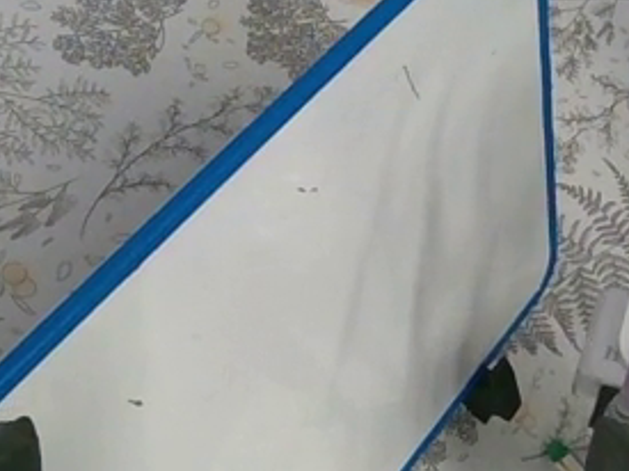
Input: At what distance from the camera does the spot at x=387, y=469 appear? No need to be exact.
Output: Around 0.42 m
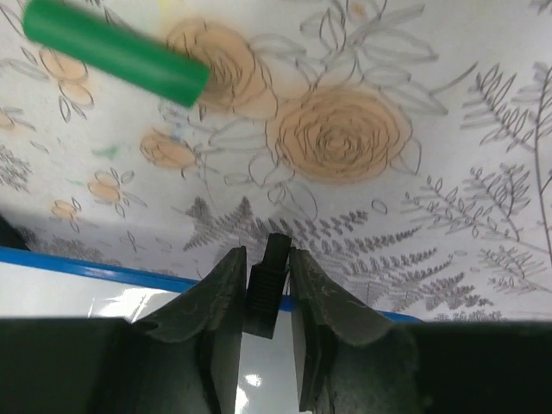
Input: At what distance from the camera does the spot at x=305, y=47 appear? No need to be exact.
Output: Around 0.09 m
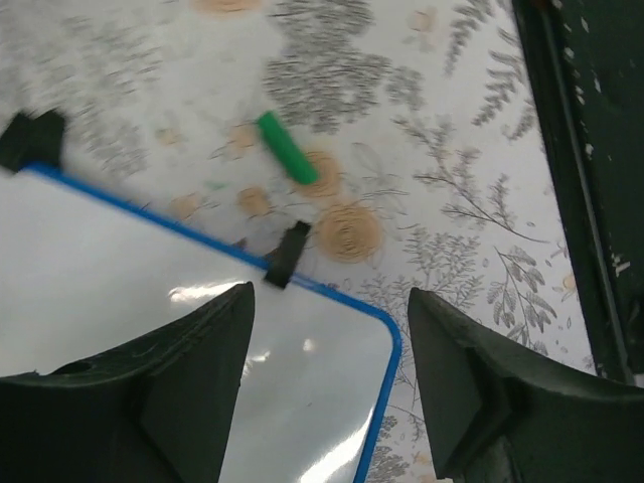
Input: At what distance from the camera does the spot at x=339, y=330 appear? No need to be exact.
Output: Around 0.24 m
